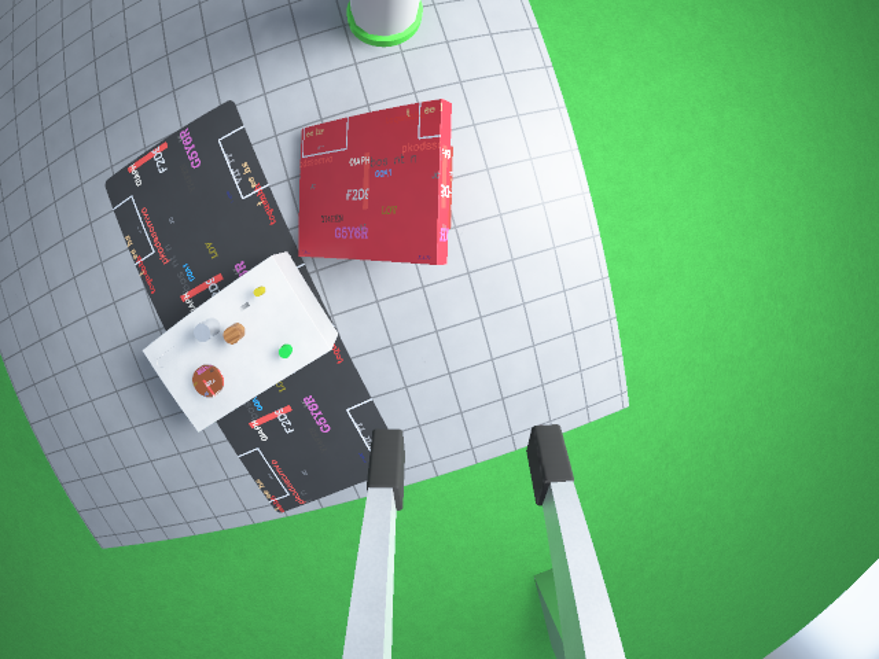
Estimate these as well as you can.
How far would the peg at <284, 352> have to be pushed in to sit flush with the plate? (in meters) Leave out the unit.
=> 0.012
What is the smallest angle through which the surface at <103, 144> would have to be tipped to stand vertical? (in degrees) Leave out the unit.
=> 90
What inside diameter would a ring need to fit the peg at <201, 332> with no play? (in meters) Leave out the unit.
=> 0.019
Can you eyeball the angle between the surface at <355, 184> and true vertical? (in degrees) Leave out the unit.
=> 50
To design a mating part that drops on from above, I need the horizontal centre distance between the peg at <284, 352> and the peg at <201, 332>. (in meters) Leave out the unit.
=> 0.087
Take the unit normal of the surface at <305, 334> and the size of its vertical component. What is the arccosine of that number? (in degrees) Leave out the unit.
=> 0
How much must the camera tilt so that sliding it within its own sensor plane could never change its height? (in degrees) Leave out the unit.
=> 15
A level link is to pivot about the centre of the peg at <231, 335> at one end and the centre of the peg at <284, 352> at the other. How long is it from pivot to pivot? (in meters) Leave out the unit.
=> 0.057
